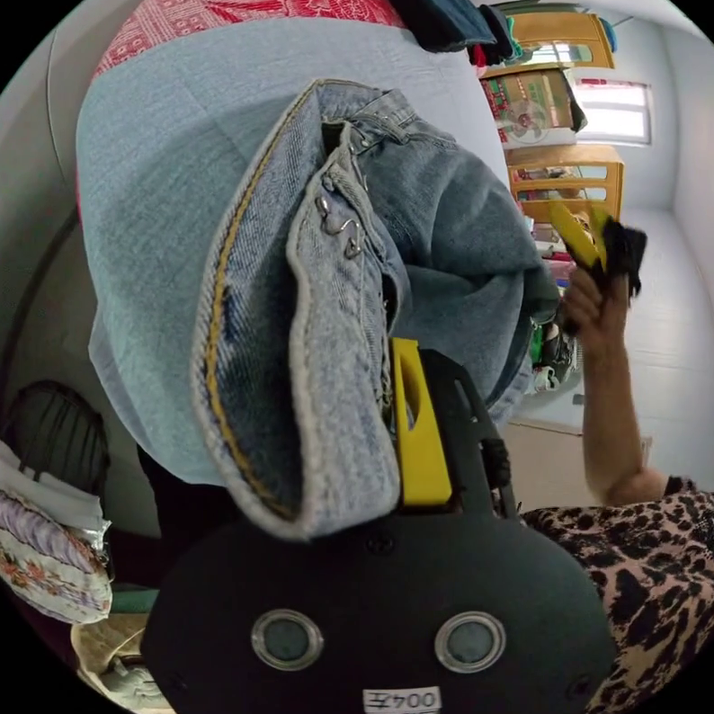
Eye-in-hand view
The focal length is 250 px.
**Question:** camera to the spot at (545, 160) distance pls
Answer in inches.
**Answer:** Maybe 79.5 in.

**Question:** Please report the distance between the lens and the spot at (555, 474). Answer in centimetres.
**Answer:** That's 180.7 cm.

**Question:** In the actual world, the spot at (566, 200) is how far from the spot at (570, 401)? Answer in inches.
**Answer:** It comes to 106.0 in.

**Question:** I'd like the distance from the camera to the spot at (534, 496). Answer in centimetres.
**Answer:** About 184.7 cm from the camera.

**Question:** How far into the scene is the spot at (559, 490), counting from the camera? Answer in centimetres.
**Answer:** The spot at (559, 490) sits about 172.3 cm away.

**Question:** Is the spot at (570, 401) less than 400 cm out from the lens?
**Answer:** yes

